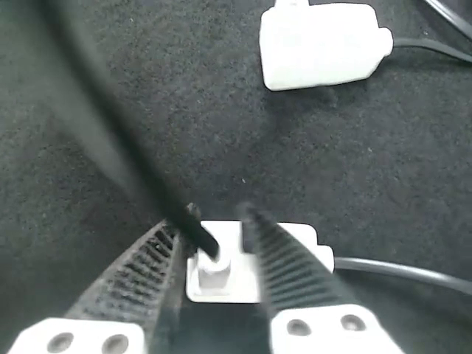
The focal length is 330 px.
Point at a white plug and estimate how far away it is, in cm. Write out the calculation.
Position in the image: (330, 43)
Edges: (259, 45), (392, 45)
Apparent size = 392 - 259 = 133 px
Actual size ≈ 5.8 cm
Distance = focal length · actual size / apparent size = 330 · 5.8 / 133 = 14.4 cm
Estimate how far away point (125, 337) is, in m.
0.07
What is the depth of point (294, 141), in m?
0.15
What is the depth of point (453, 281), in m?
0.14
